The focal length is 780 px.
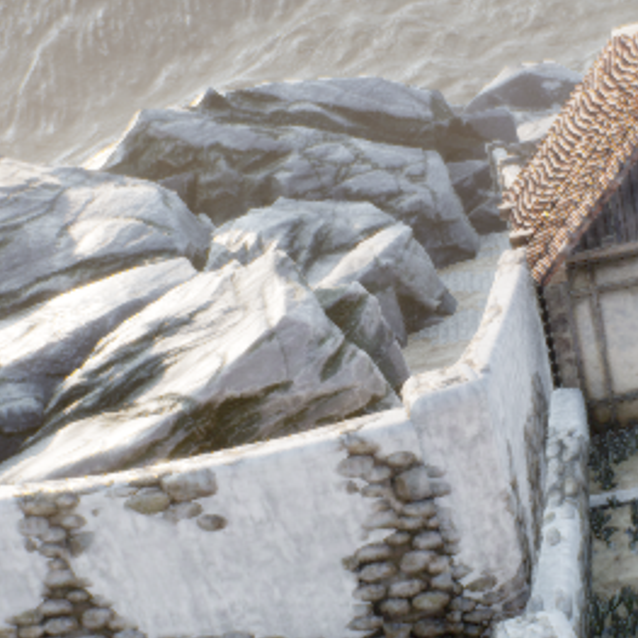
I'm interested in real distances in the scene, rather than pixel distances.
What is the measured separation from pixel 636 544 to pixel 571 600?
244cm

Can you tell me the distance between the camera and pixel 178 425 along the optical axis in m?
10.8

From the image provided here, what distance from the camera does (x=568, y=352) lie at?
11.4m

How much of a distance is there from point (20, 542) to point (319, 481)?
9.91 ft

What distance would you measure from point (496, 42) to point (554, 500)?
2728 inches

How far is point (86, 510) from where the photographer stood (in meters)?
7.73

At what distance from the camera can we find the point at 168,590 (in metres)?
7.85

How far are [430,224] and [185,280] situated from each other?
11036 mm

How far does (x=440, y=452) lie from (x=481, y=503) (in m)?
0.65

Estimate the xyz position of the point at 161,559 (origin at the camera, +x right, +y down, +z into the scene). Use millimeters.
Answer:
(-1461, 2297, 7754)

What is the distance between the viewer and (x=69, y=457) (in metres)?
11.0

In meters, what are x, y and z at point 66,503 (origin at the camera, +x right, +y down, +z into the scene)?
(-2.33, 1.74, 7.74)

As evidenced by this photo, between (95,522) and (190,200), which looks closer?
(95,522)

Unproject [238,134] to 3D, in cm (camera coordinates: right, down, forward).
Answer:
(-268, -657, 2791)

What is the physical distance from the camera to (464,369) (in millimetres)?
7156

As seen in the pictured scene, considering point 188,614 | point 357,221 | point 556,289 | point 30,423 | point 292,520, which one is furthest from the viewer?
point 357,221

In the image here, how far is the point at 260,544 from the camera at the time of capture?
24.7ft

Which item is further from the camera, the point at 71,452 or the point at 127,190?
the point at 127,190

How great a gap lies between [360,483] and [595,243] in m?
5.55

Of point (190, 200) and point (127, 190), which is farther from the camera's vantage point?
point (190, 200)

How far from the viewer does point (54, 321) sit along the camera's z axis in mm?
15745

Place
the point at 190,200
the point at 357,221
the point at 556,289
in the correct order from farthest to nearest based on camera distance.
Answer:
the point at 190,200 > the point at 357,221 > the point at 556,289

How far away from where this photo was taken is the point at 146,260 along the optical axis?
18.9 meters
